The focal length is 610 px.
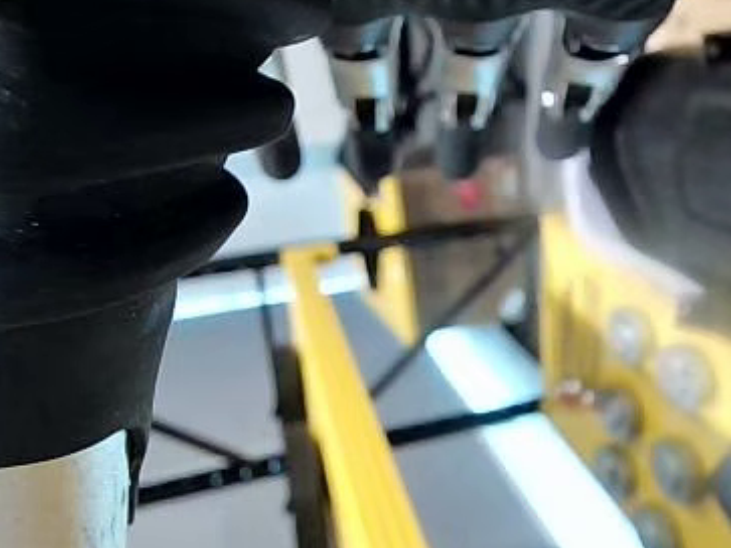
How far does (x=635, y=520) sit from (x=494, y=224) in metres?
0.544

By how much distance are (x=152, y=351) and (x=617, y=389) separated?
36.90 inches

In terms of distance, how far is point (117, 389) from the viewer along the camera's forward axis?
0.072 metres

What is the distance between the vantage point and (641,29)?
0.376 feet

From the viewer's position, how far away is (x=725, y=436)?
0.709 metres

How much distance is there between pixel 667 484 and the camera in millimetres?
818

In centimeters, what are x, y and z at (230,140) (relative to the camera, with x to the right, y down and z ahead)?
(-1.5, -1.5, 6.6)

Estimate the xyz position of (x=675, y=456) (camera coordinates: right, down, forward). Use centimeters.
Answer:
(40.4, 23.7, 79.7)

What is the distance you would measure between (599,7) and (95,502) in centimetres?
10.9

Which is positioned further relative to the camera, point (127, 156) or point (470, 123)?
point (470, 123)

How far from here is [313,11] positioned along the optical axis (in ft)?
0.220

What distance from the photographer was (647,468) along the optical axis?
86.7 cm

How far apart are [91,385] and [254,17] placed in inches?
1.71

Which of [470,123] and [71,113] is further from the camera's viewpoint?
[470,123]

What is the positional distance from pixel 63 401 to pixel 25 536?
0.020 metres

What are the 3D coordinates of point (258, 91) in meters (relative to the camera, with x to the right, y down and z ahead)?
(-0.012, -0.020, 0.068)

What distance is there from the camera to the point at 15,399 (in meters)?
0.064

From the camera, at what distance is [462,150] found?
0.593 feet

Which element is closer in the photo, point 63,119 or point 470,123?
point 63,119

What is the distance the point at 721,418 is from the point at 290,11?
0.793 metres

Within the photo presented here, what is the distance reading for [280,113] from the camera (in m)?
0.072
